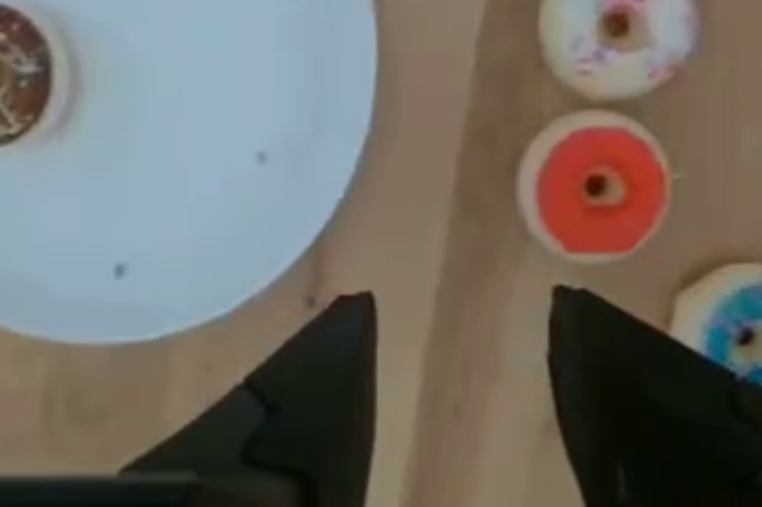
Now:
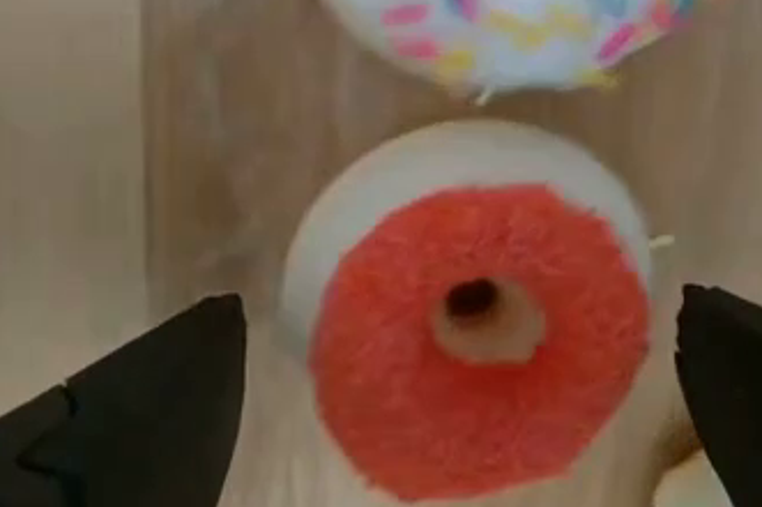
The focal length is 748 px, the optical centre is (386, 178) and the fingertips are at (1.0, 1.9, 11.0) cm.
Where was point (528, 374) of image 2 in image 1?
[617, 209]
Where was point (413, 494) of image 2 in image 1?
[571, 249]
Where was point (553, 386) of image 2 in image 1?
[628, 212]
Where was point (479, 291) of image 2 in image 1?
[599, 179]
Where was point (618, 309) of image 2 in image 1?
[654, 182]
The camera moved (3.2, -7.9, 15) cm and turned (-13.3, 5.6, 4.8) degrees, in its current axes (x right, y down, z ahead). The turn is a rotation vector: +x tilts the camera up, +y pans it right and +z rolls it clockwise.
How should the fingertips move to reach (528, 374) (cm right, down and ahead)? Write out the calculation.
Match in image 1: (617, 209)
Lens distortion: small
Without the rotation = (617, 209) rotated by (13.3, -5.6, -4.8) degrees = (537, 19)
Parallax in y = 19 - 374 = -355 px
Pixels from centre = 19 - 178 = -159 px
Depth = (focal length · move down - pixels from centre · move ahead) / parallax = (748 · (-7.9) - (-159) · 15) / (-355) = (-5909.2 - (-2385)) / (-355) = -3524.2 / (-355) = 9.9 cm
Right of the camera = (x - centre x) · depth / focal length = (528 - 386) · 9.9 / 748 = 1.9 cm
Down from the camera = (y - centre y) · depth / focal length = (374 - 178) · 9.9 / 748 = 2.6 cm
Offset = (right, down, depth) - fingertips = (1.9, 2.6, 9.9) - (1.0, 1.9, 11.0) = (0.9, 0.7, -1.1) cm
If I closed now, would that point be between the fingertips? yes
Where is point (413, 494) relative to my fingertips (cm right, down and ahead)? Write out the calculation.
Match in image 1: (571, 249)
Lens distortion: small
Without the rotation = (571, 249) rotated by (13.3, -5.6, -4.8) degrees = (494, 62)
Parallax in y = 62 - 494 = -432 px
Pixels from centre = 62 - 178 = -116 px
Depth = (focal length · move down - pixels from centre · move ahead) / parallax = (748 · (-7.9) - (-116) · 15) / (-432) = (-5909.2 - (-1740)) / (-432) = -4169.2 / (-432) = 9.7 cm
Right of the camera = (x - centre x) · depth / focal length = (413 - 386) · 9.7 / 748 = 0.4 cm
Down from the camera = (y - centre y) · depth / focal length = (494 - 178) · 9.7 / 748 = 4.1 cm
Offset = (right, down, depth) - fingertips = (0.4, 4.1, 9.7) - (1.0, 1.9, 11.0) = (-0.6, 2.2, -1.3) cm
If I closed now, would that point be between the fingertips? maybe
